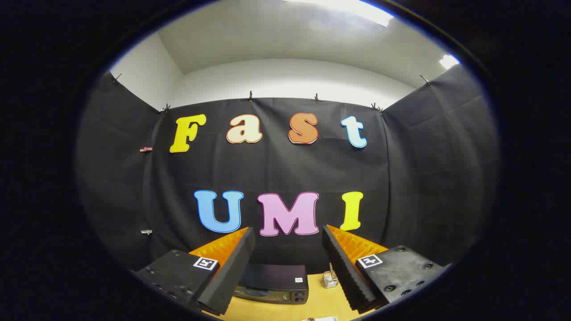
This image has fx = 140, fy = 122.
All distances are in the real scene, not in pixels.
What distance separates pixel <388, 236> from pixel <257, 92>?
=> roughly 166.8cm
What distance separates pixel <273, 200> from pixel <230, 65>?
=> roughly 162.6cm
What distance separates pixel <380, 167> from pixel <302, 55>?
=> roughly 165.5cm
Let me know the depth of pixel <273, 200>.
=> Roughly 77.8cm.
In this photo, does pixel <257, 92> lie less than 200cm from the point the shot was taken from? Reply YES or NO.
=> YES
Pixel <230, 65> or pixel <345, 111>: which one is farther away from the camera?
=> That's pixel <230, 65>.
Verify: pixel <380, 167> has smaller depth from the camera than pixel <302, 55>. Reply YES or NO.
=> YES
